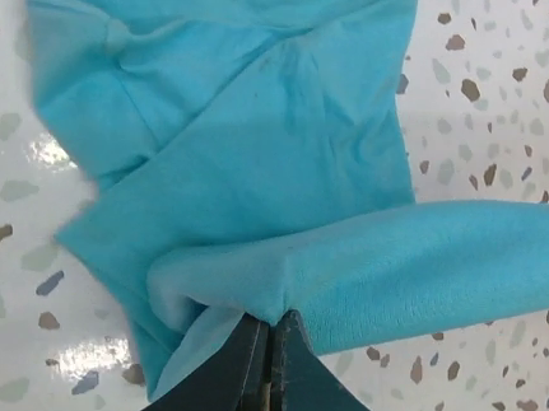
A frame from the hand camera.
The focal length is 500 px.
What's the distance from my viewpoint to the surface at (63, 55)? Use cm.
25.3
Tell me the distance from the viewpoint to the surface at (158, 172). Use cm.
27.5
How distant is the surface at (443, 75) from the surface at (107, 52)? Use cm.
24.7
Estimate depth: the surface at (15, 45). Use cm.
25.5
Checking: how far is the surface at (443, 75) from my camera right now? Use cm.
37.8
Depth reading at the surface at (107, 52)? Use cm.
25.1
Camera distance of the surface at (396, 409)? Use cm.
36.1
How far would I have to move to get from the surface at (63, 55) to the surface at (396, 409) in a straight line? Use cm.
31.9
